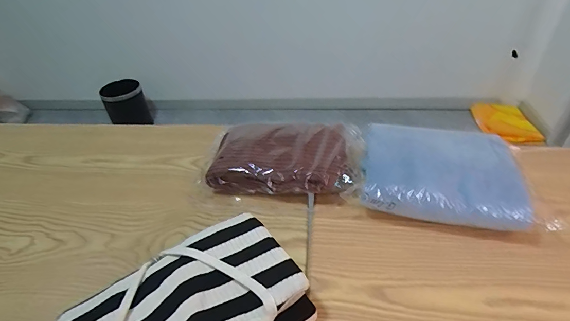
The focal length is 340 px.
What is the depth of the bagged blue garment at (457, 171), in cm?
52.0
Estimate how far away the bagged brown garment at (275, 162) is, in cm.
59.5
